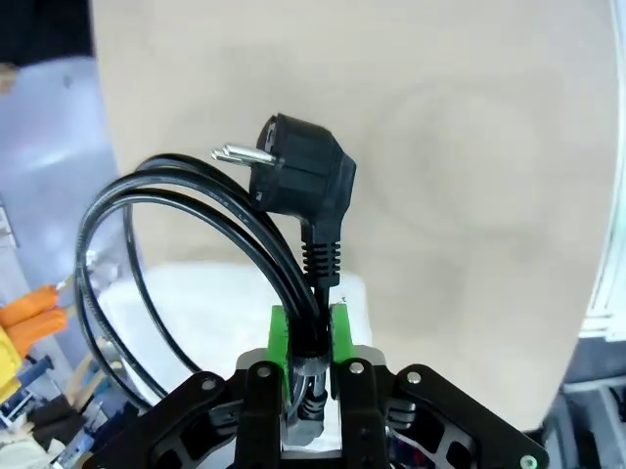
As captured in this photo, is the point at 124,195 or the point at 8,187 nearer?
the point at 124,195

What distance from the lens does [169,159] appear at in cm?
12.9

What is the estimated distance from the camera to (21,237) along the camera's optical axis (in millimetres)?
2156

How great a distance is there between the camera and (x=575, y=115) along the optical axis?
10.10 inches

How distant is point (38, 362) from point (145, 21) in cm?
361.2

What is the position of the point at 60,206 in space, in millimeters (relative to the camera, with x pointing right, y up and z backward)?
(-1584, 212, -1832)

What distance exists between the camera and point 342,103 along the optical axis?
32.0cm

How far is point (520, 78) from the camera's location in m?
0.26

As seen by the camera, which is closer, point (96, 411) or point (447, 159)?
point (447, 159)

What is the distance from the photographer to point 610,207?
278 millimetres

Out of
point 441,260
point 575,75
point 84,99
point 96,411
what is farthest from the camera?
point 96,411

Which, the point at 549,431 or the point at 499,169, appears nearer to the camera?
the point at 499,169

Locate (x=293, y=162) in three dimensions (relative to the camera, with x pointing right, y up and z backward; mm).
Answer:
(-6, 26, -118)

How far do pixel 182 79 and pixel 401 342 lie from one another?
1.328 ft

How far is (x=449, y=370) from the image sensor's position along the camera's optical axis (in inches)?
16.48

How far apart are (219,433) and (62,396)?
2710 mm

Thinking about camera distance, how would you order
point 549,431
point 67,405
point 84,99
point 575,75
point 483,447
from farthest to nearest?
point 67,405 → point 84,99 → point 549,431 → point 575,75 → point 483,447

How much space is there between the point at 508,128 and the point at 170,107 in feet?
1.18

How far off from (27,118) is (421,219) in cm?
239.1

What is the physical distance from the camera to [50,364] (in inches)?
107.91

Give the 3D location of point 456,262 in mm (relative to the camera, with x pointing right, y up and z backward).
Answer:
(153, -23, -356)

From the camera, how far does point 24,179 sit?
1850 mm

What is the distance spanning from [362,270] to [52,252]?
8.353ft
